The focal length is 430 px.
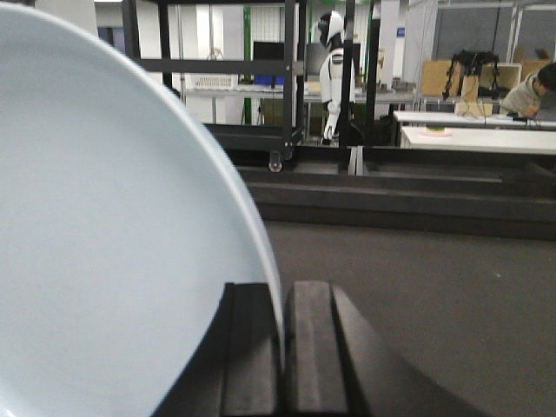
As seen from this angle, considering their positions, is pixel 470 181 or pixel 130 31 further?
pixel 130 31

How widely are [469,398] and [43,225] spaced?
0.506m

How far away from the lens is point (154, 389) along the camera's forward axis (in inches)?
5.53

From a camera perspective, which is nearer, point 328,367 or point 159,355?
point 328,367

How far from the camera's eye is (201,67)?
62.97 inches

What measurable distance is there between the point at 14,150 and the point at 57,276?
0.044 metres

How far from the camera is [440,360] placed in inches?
21.80

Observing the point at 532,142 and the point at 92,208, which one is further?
the point at 532,142

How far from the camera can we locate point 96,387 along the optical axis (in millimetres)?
147

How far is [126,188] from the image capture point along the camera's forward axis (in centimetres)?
13.8

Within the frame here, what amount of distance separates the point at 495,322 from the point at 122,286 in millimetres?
627

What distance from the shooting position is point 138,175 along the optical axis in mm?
136

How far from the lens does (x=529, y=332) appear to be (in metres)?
0.602

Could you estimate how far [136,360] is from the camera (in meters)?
0.143

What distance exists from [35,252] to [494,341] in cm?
60.4

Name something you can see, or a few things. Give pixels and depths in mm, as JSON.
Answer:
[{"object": "plate", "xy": [114, 244], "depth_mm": 141}]

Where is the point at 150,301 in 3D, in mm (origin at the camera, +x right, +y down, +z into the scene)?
(-41, 35, 140)

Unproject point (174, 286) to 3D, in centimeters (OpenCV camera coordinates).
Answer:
(-3.3, 3.0, 13.8)
